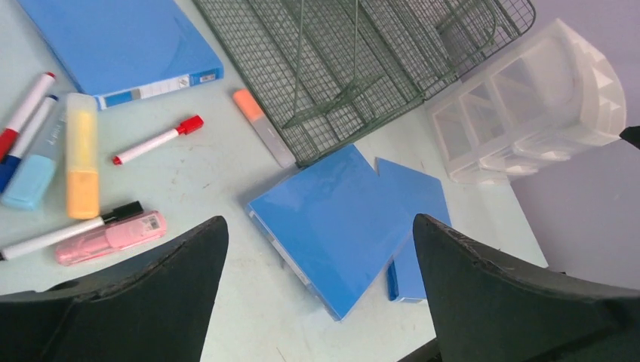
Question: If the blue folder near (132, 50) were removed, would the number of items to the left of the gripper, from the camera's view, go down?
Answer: yes

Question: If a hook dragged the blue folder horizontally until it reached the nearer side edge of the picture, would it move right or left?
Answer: left

